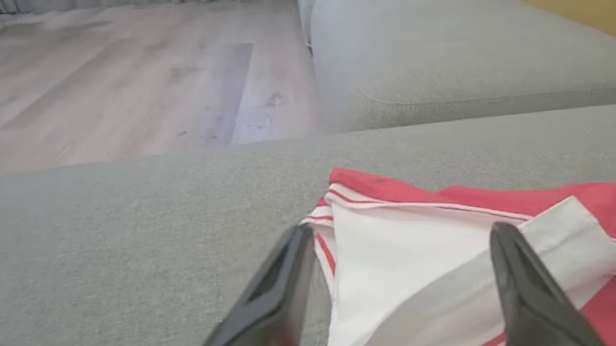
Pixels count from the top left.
Query: please estimate depth for pixel [465, 329]
(a) 180 mm
(b) 95 mm
Result: a
Query: Depth estimate for pixel [284, 12], please.
(a) 2959 mm
(b) 6300 mm
Result: a
Query: how far is pixel [404, 101] from pixel [465, 341] in real life
(a) 883 mm
(b) 457 mm
Result: b
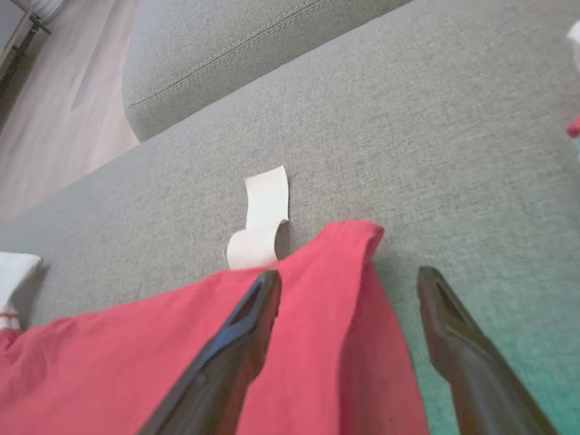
Query: please estimate depth for pixel [222, 221]
(a) 704 mm
(b) 371 mm
(c) 103 mm
(d) 195 mm
Result: d
Query: Depth estimate for pixel [203, 237], please.
(a) 95 mm
(b) 46 mm
(c) 22 mm
(d) 197 mm
Result: d
Query: how far is pixel [169, 263] from pixel [570, 319] in real life
(a) 191 mm
(b) 104 mm
Result: a
